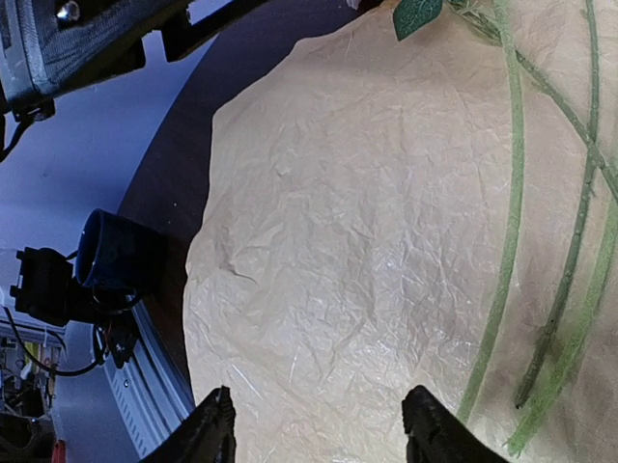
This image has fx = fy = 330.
<question>Order the spot at pixel (x=133, y=215) and the spot at pixel (x=355, y=94) by distance to the camera: which is closest?</question>
<answer>the spot at pixel (x=355, y=94)</answer>
<question>For my depth test, please say which of the spot at pixel (x=346, y=210) and the spot at pixel (x=475, y=166) is the farther object.</question>
<answer>the spot at pixel (x=346, y=210)</answer>
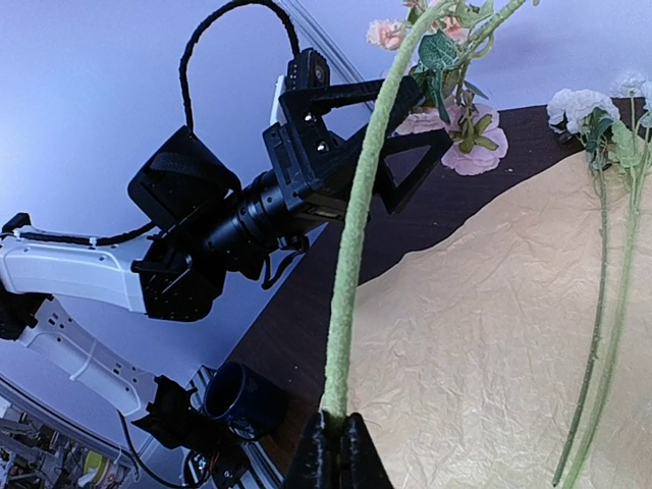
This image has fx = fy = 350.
<question>Order the spot at pixel (x=328, y=438) and the spot at pixel (x=505, y=67) by distance to the camera: which is closest?</question>
<answer>the spot at pixel (x=328, y=438)</answer>
<question>For my depth test, please say which of the spot at pixel (x=241, y=278) and the spot at pixel (x=91, y=367) is the farther object.</question>
<answer>the spot at pixel (x=241, y=278)</answer>
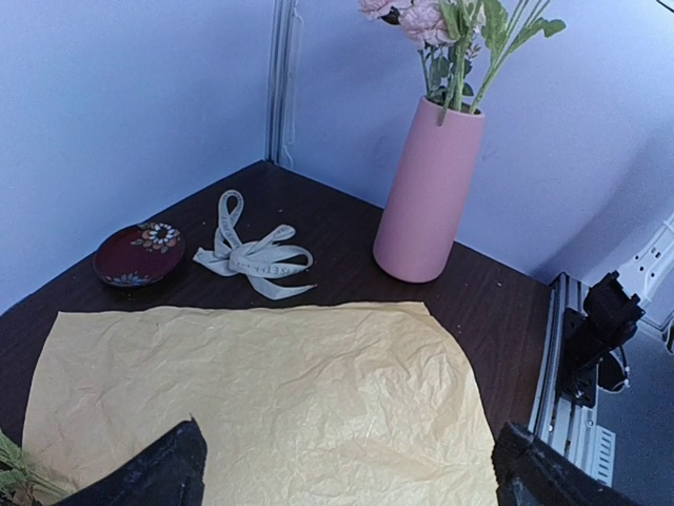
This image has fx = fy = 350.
<question>Order the spot at pixel (x=559, y=344) and the spot at pixel (x=197, y=197) by distance to the camera: which is closest?</question>
<answer>the spot at pixel (x=559, y=344)</answer>
<question>For my depth test, please say which of the spot at pixel (x=360, y=93) and the spot at pixel (x=429, y=122) is the farther object.</question>
<answer>the spot at pixel (x=360, y=93)</answer>
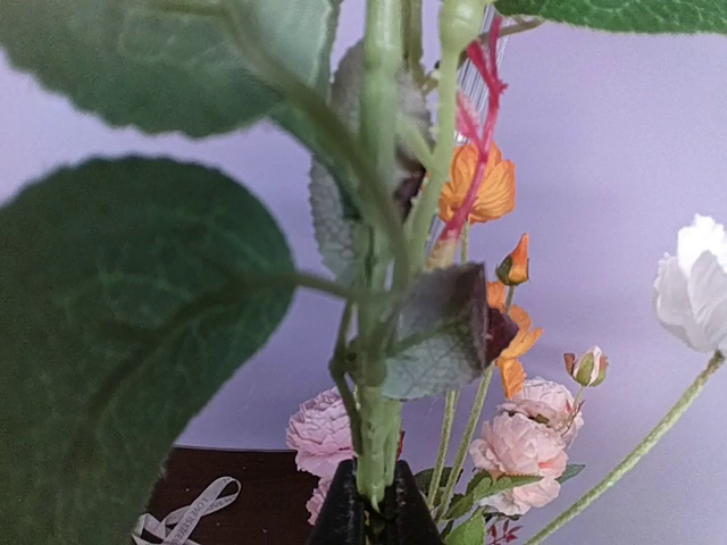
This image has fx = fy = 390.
<question>Order the spot at pixel (x=225, y=443) and the spot at pixel (x=518, y=232) by distance to the camera: which is closest?</question>
<answer>the spot at pixel (x=518, y=232)</answer>
<question>For my depth test, please say which of the spot at pixel (x=632, y=292) and the spot at pixel (x=219, y=452) is the farther object.</question>
<answer>the spot at pixel (x=219, y=452)</answer>
